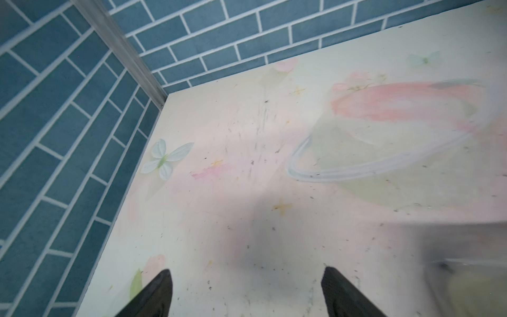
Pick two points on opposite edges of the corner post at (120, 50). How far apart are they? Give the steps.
True size ≈ 4.3 cm
Endpoints: (115, 55), (130, 43)
Size in pixels = √((130 - 115)² + (55 - 43)²) = 19 px
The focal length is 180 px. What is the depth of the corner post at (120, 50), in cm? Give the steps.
Distance from the camera = focal length · true size / size in pixels = 180 · 4.3 / 19 = 40.7 cm
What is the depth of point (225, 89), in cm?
41.3
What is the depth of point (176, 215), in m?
0.28
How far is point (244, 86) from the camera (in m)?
0.40
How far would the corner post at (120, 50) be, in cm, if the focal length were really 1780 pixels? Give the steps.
Distance from the camera = focal length · true size / size in pixels = 1780 · 4.3 / 19 = 402.8 cm
